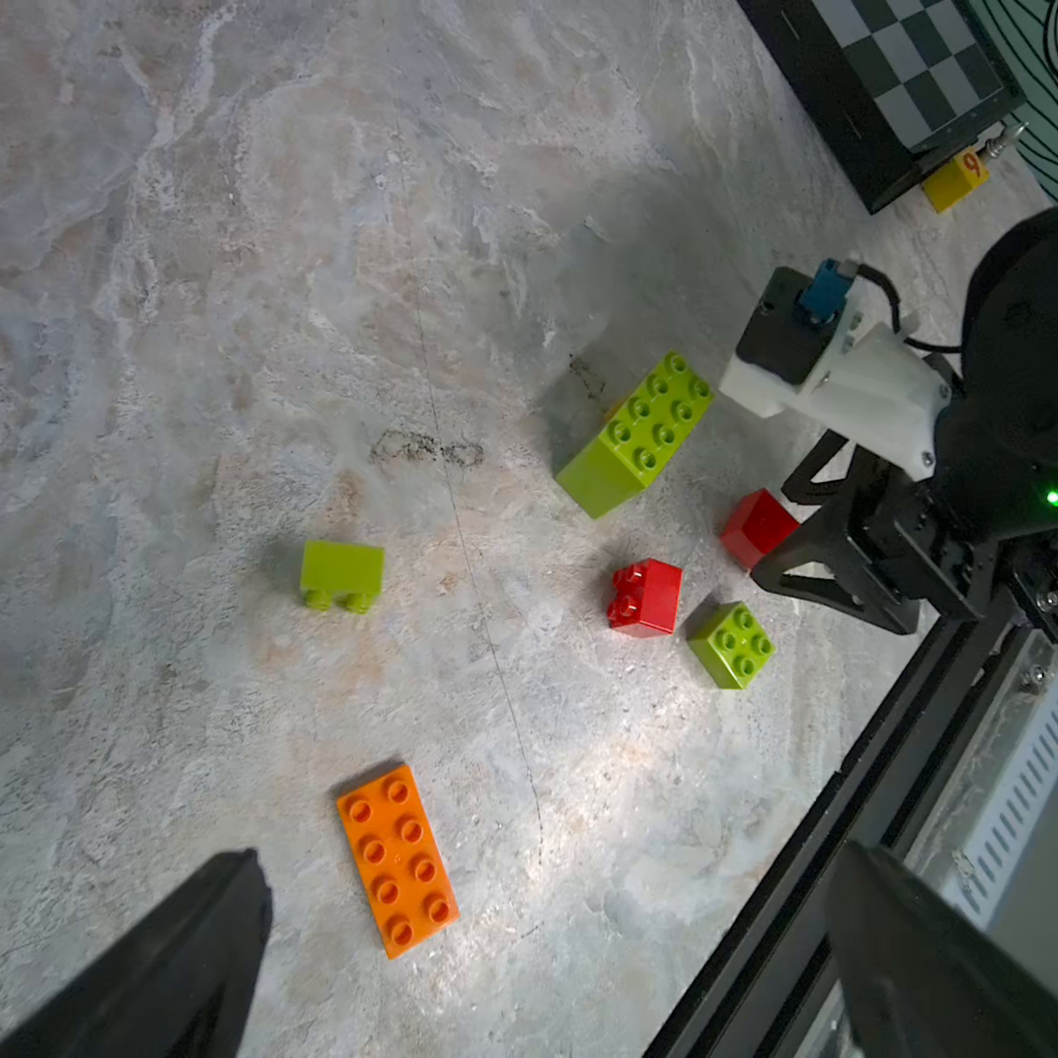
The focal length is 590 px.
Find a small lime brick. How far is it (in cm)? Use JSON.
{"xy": [728, 644], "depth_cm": 31.3}
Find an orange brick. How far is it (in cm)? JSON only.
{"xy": [406, 879], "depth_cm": 24.8}
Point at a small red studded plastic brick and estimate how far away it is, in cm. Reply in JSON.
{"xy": [646, 585], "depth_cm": 29.0}
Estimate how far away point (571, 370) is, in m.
0.33
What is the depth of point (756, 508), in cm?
33.5
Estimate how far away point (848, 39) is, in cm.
41.9
